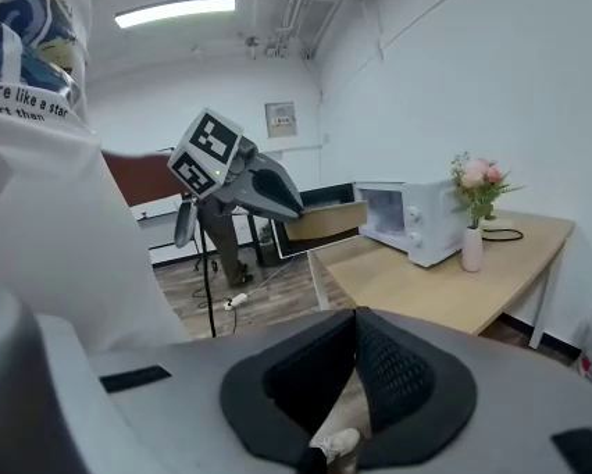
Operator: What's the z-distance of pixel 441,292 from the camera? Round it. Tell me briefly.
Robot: The distance from the camera to pixel 441,292 is 0.41 m.
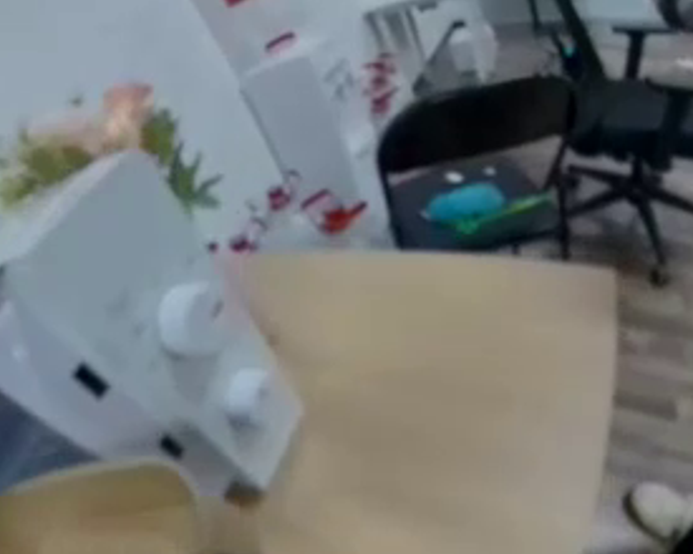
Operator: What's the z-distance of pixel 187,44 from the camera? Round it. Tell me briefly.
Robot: The distance from the camera to pixel 187,44 is 1.09 m.
